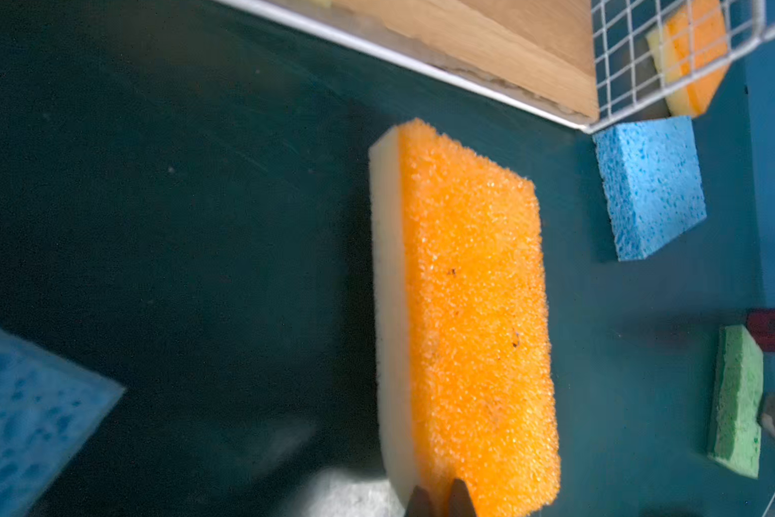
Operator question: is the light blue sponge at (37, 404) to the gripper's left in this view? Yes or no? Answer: yes
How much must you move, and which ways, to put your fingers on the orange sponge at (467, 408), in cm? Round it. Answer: right 1 / up 2 / forward 1
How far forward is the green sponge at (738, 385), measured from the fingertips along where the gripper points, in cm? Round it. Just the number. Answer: 18
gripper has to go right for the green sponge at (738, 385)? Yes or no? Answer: yes
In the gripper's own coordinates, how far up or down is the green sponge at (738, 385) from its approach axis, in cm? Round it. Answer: down 11
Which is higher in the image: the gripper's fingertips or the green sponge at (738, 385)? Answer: the green sponge at (738, 385)
